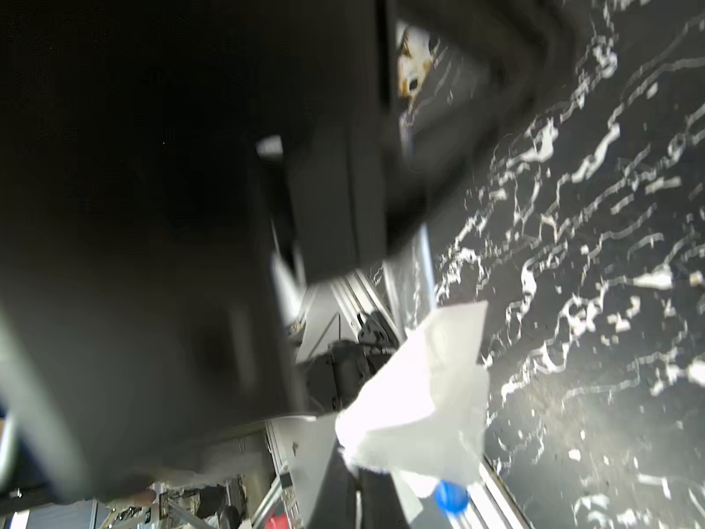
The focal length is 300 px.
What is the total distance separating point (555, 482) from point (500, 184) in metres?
0.297

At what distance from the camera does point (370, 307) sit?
518mm

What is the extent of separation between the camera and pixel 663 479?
0.735ft

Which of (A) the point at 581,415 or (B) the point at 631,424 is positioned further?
(A) the point at 581,415

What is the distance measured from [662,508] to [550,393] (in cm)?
9.9

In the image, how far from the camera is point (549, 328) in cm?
29.6

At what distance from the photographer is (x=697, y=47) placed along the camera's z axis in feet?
0.751

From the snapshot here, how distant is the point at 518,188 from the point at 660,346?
0.607ft

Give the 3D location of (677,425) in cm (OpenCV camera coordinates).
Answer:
(25.3, 11.6, 22.0)

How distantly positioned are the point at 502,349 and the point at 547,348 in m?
0.047

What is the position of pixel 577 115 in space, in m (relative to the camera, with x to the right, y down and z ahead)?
(0.226, -0.140, 0.291)

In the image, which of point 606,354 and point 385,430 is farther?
point 606,354

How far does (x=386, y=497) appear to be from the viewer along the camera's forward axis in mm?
65

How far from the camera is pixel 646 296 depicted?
0.240 meters

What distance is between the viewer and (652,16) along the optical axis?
0.826 ft

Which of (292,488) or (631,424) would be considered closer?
(631,424)

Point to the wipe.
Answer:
[422,393]

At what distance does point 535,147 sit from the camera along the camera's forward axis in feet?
1.055
